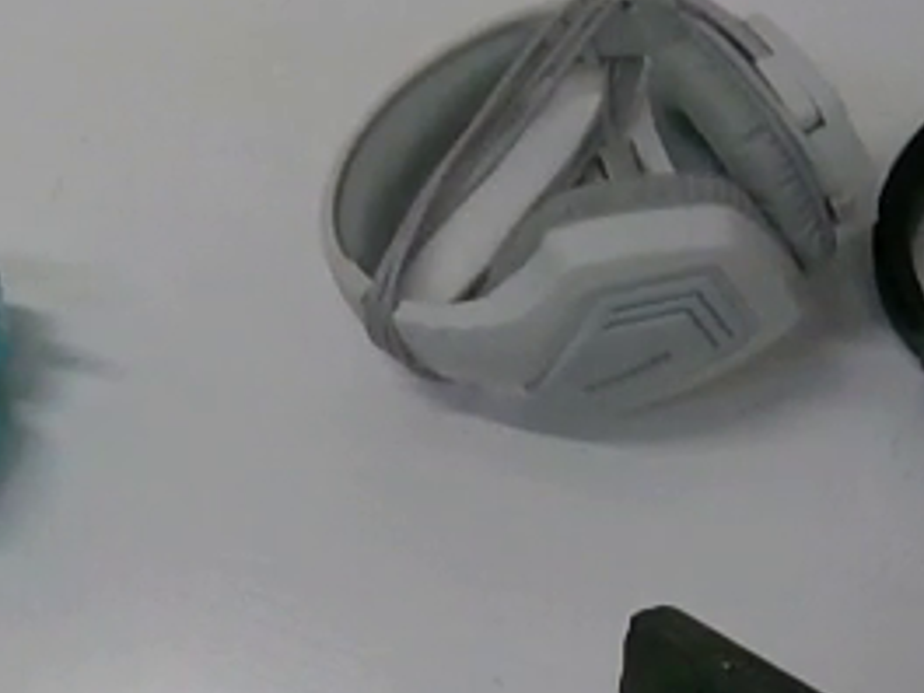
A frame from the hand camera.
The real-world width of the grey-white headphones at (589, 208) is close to 19 centimeters.
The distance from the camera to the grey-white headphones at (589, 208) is 50 centimeters.
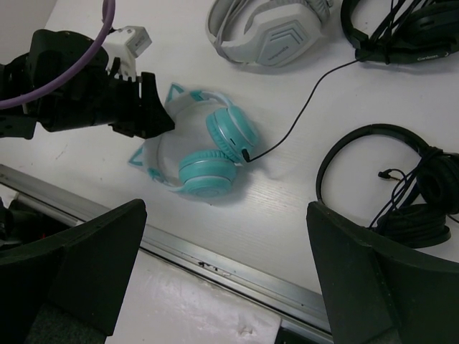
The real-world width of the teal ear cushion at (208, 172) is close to 8 centimeters.
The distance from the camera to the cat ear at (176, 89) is 52 centimeters.
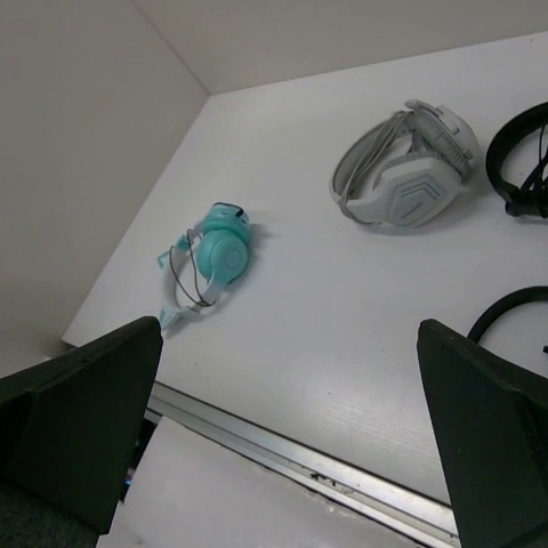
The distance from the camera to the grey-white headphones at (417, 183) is 55 centimeters.
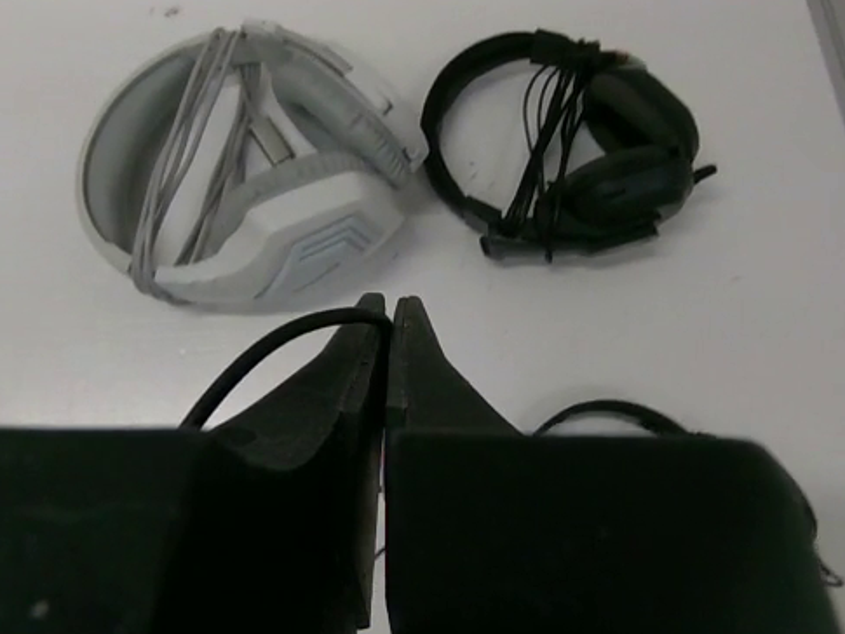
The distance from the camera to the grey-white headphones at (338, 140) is 41 centimeters.
